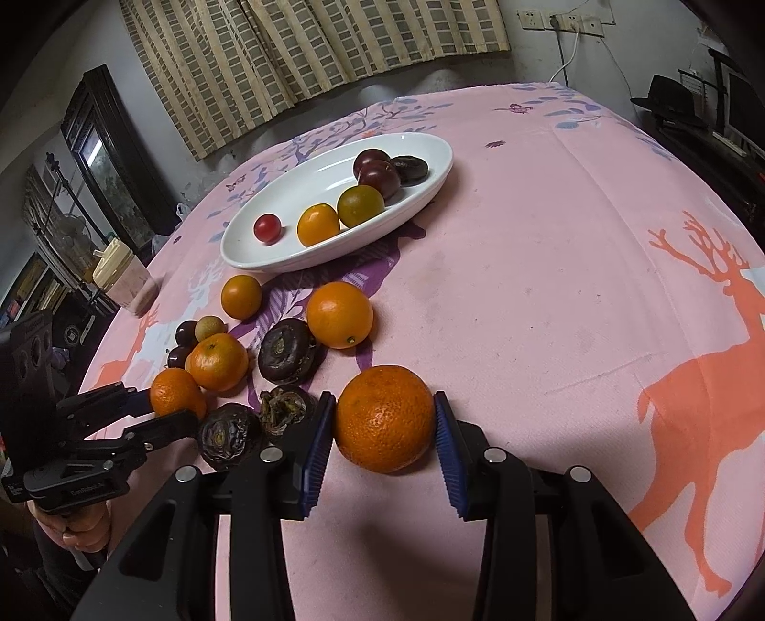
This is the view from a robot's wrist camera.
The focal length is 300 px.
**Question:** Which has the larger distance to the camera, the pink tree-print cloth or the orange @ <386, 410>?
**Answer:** the pink tree-print cloth

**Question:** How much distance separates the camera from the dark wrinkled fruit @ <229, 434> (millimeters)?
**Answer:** 136 millimeters

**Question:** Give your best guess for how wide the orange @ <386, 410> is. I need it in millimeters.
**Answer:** 38 millimeters

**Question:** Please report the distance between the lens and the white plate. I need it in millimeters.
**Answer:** 349 millimeters

